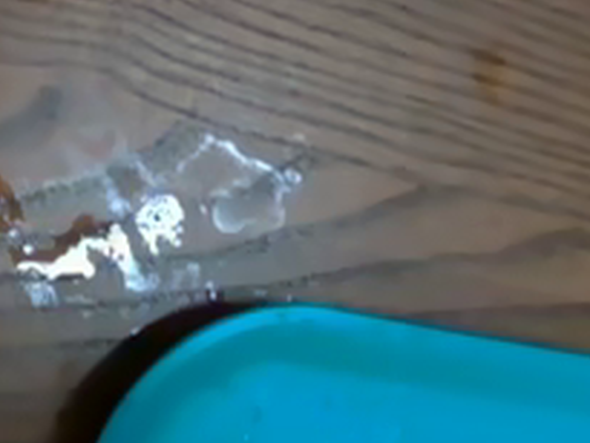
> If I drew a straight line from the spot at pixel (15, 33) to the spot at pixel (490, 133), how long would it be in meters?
0.121m
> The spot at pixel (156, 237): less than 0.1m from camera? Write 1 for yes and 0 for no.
0
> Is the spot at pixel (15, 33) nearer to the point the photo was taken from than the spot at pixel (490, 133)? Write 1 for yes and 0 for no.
1
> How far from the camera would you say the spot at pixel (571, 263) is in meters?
0.260m
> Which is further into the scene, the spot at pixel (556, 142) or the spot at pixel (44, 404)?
The spot at pixel (556, 142)
